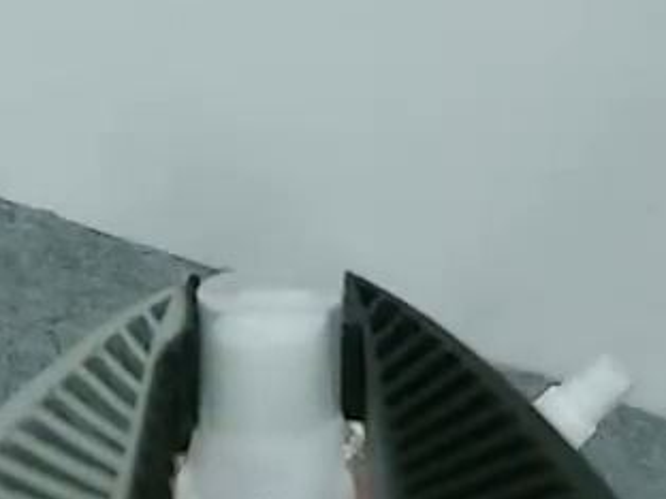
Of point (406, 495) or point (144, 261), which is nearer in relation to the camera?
point (406, 495)

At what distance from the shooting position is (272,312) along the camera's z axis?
0.128m

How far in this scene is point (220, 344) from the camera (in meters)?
0.127

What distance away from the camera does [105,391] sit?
4.15 inches

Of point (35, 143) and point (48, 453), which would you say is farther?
point (35, 143)

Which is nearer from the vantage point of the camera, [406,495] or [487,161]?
[406,495]

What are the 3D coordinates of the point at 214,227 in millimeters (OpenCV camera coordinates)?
(-65, -12, 525)

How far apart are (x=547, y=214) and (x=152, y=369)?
43.9cm

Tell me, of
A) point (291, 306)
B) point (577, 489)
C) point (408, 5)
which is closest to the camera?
point (577, 489)

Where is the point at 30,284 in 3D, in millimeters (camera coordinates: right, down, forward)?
(-138, 16, 444)

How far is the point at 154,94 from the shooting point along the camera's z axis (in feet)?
1.564

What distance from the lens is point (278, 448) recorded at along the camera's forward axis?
0.422 ft

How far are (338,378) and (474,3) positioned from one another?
0.348 meters

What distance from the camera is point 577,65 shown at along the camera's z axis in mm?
466

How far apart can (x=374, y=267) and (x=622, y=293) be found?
144 millimetres

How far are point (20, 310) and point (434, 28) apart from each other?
0.230 m

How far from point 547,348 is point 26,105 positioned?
330 mm

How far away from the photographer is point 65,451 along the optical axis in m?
0.097

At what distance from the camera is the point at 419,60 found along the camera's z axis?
0.465 meters

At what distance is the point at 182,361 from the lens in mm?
121

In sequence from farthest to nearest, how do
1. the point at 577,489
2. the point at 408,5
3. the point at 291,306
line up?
the point at 408,5, the point at 291,306, the point at 577,489

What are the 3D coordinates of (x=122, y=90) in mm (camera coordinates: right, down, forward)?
(-105, -79, 475)

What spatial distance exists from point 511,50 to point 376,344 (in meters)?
0.369
